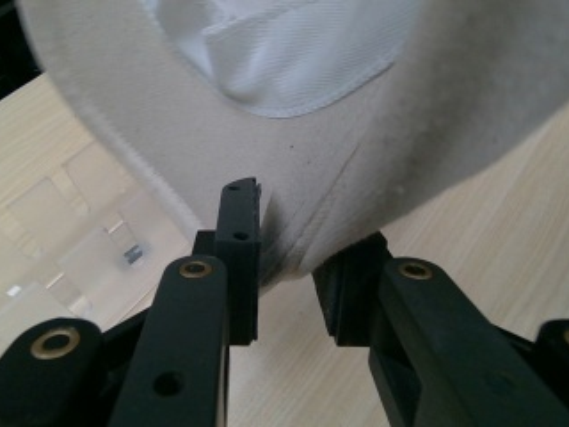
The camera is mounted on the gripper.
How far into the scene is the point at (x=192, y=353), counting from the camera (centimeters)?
5.5

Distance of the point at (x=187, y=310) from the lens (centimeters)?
6.4

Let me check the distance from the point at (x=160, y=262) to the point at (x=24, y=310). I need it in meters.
0.077

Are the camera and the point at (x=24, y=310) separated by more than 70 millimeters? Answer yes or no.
Yes.

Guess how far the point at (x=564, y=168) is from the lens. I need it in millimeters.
254

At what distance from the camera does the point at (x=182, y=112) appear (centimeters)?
17.5

